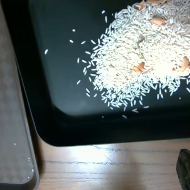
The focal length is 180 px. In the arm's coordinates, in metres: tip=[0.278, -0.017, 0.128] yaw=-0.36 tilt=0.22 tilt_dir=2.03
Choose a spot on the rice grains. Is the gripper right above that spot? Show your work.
Rice grains: at (158, 51)
Going straight down, the gripper lands at: (102, 97)
Error right in the picture: about 0.060 m
Error up in the picture: about 0.057 m
Picture right, in the arm's axes = (cos(yaw), sin(yaw)) = (cos(-0.36), sin(-0.36)) = (0.936, -0.352)
Picture up, in the arm's axes = (-sin(yaw), cos(yaw)) = (0.352, 0.936)
Move = error right * picture right + error up * picture up = 0.060 * (0.936, -0.352) + 0.057 * (0.352, 0.936) = (0.076, 0.032) m
New position = tip + move = (0.278, -0.017) + (0.076, 0.032) = (0.354, 0.015) m
Distance to move = sqrt(0.076^2 + 0.032^2) = 0.082 m
Lined up (within 0.02 m)? 0.082 >= 0.02, so no
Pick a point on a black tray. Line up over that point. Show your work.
Black tray: at (64, 84)
Going straight down, the gripper lands at: (102, 97)
Error right in the picture: about -0.048 m
Error up in the picture: about 0.015 m
Picture right, in the arm's axes = (cos(yaw), sin(yaw)) = (cos(-0.36), sin(-0.36)) = (0.936, -0.352)
Picture up, in the arm's axes = (-sin(yaw), cos(yaw)) = (0.352, 0.936)
Move = error right * picture right + error up * picture up = -0.048 * (0.936, -0.352) + 0.015 * (0.352, 0.936) = (-0.040, 0.031) m
New position = tip + move = (0.278, -0.017) + (-0.040, 0.031) = (0.238, 0.014) m
Distance to move = sqrt((-0.040)^2 + 0.031^2) = 0.051 m
Already lined up (within 0.02 m)? 0.051 >= 0.02, so no
